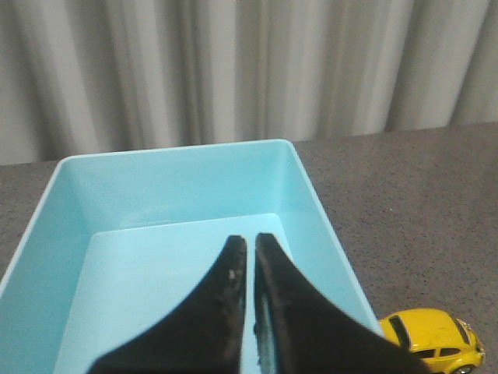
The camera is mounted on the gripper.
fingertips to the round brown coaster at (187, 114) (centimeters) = not in view
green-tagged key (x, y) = not in the image
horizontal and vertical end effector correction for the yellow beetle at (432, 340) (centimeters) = right by 14.4, down by 15.5
